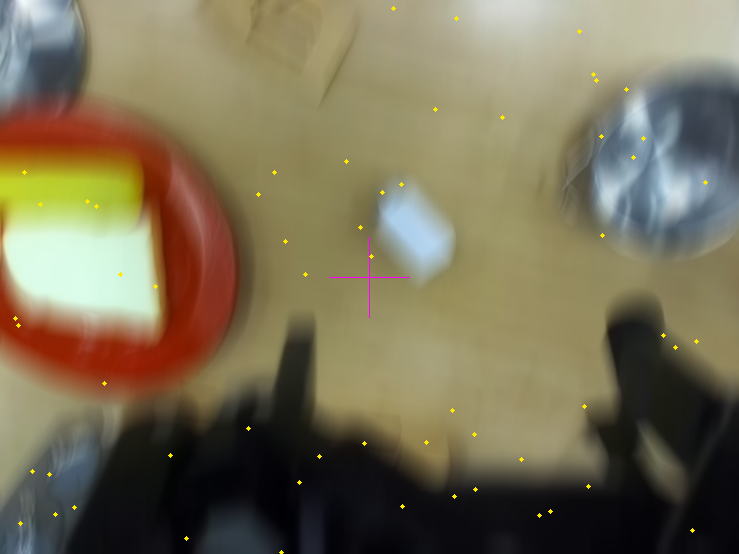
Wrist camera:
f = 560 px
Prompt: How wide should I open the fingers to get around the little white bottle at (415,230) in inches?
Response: 1.6 inches.

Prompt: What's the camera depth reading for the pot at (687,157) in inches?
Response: 17.1 inches.

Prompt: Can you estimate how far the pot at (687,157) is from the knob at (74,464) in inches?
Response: 21.6 inches.

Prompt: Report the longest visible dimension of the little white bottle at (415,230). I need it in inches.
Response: 2.8 inches.

